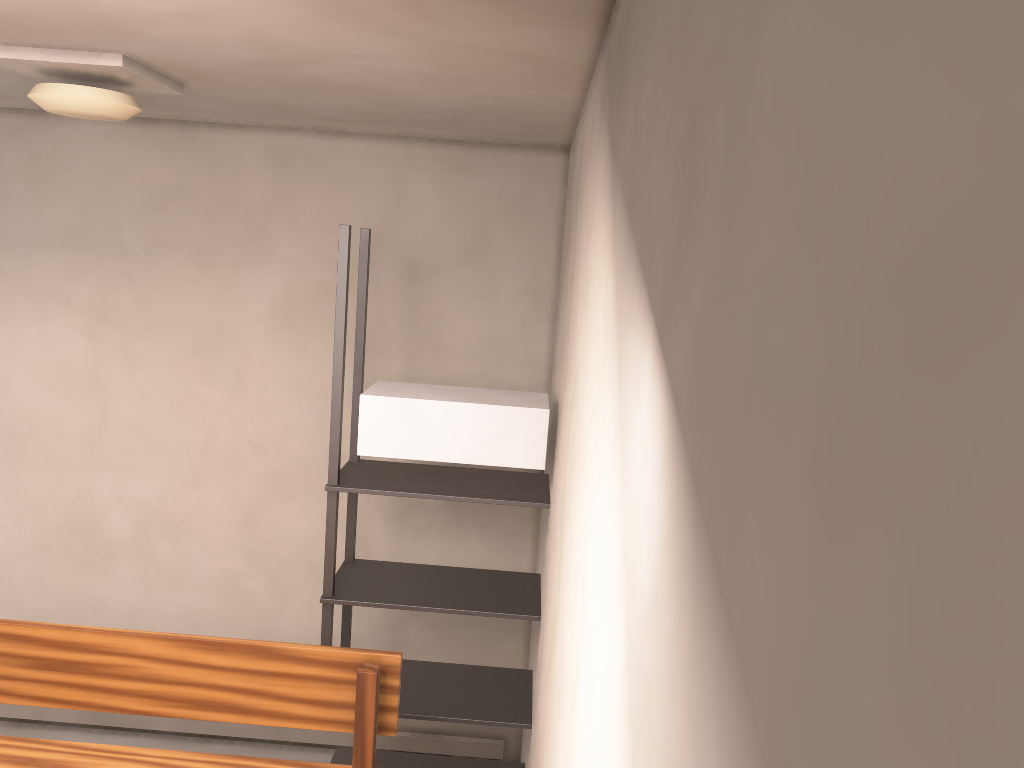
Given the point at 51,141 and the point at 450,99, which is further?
the point at 51,141

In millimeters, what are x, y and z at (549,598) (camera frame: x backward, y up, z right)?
(-2147, -532, 93)

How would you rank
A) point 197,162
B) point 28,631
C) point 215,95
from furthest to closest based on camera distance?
point 197,162 > point 215,95 > point 28,631

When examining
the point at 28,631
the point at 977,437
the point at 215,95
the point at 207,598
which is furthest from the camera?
the point at 207,598

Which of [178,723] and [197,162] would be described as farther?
[178,723]

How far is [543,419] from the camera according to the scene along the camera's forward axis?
2.49 metres

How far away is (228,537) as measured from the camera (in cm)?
356.6

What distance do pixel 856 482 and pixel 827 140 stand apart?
0.12 meters

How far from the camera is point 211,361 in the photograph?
3.46 m

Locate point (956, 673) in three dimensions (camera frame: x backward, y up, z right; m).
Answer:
(-0.187, -0.062, 0.096)

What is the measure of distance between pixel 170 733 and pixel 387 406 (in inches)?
85.22

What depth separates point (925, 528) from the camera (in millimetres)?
206

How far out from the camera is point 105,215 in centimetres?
339.1

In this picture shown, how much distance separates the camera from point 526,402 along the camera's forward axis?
8.458 feet

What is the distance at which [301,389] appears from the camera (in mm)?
3469

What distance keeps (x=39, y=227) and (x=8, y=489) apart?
1.08 m

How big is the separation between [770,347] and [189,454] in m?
3.48

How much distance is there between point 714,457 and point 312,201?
3142 millimetres

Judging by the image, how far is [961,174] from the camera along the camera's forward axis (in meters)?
0.20

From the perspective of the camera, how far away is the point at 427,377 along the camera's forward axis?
3.45 meters

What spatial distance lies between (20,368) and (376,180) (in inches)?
64.30

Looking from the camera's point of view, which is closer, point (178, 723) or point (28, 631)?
point (28, 631)

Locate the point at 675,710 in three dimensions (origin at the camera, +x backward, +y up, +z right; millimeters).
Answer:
(-486, -183, 92)
